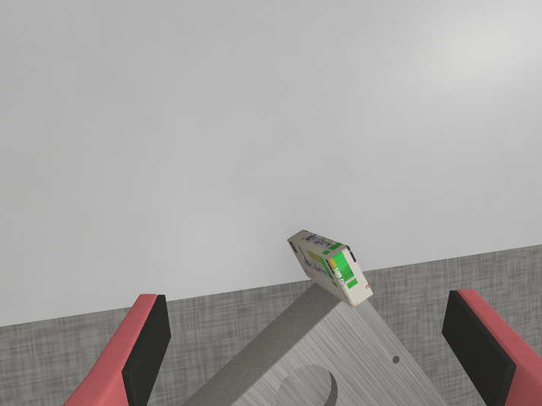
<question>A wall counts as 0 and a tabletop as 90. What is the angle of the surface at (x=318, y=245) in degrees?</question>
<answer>0</answer>
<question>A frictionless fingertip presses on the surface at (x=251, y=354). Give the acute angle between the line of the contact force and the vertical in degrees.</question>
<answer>90</answer>
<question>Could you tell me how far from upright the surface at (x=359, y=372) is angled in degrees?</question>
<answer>90</answer>
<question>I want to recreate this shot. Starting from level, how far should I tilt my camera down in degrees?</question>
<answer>75</answer>
